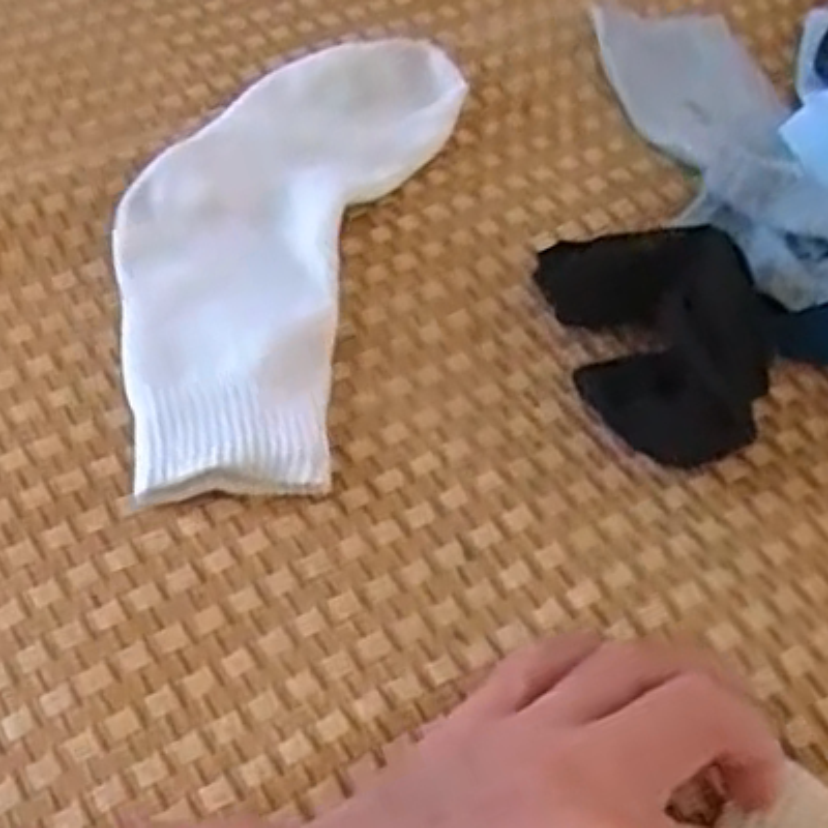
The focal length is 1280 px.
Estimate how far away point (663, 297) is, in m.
0.482
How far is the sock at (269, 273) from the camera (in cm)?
54.1
